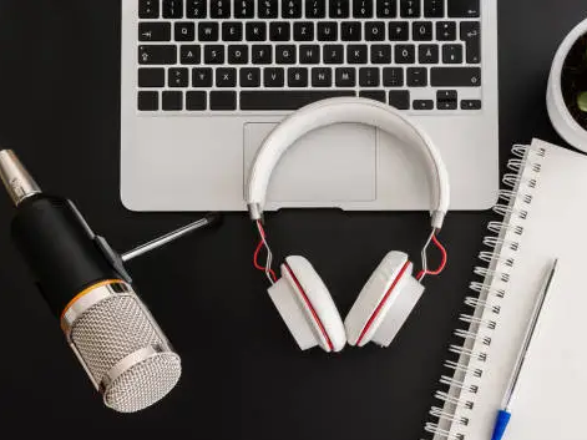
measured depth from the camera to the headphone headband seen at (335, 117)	750 millimeters
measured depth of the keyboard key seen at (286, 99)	777 millimeters
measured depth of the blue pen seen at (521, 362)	762 millimeters
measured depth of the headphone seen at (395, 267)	735 millimeters
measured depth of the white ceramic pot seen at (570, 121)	735 millimeters
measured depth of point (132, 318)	633 millimeters
